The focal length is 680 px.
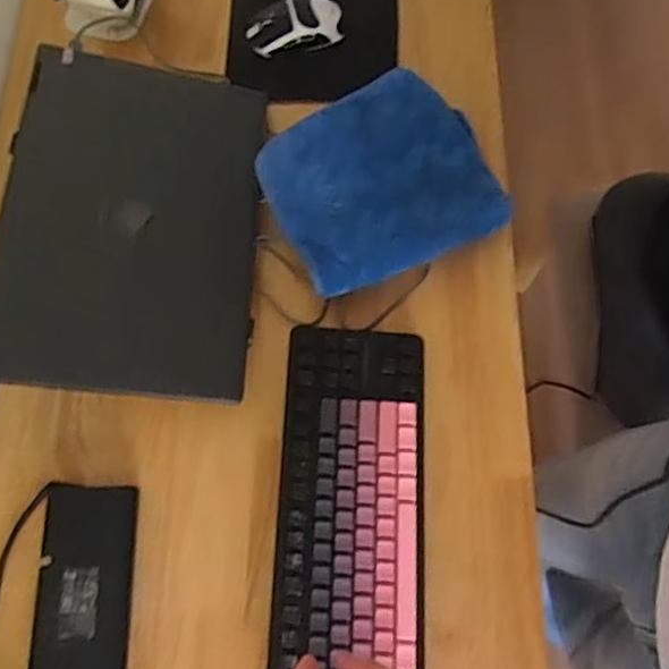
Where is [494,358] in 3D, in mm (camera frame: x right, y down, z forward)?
(167, 25, 699)

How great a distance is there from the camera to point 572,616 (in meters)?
0.98

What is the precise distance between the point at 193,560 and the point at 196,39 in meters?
0.59

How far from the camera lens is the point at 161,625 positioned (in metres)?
0.62

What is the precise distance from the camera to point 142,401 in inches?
26.50

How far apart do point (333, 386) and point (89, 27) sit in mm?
556

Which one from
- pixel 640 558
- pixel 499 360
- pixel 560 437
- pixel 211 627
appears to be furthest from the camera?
pixel 560 437

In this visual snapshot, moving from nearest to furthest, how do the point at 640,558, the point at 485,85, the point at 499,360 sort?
the point at 640,558 < the point at 499,360 < the point at 485,85

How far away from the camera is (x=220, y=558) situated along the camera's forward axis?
2.105 ft

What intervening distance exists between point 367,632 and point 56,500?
0.32 meters

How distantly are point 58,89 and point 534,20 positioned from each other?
4.898 feet

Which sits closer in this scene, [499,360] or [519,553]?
[519,553]

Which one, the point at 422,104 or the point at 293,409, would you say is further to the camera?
the point at 422,104

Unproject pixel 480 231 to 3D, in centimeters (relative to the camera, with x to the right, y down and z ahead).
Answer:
(15.0, -10.6, 69.5)

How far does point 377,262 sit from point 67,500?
0.38 meters

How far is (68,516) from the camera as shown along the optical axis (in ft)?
2.09

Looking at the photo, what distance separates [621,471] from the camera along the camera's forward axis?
0.61m

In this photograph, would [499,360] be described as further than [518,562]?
Yes

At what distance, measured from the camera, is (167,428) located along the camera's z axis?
670 mm

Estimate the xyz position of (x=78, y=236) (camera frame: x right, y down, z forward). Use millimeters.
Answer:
(-263, -101, 699)

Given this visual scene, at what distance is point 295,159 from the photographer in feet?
2.35

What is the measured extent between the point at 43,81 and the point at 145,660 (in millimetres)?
582

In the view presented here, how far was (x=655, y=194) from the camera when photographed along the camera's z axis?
3.148 feet
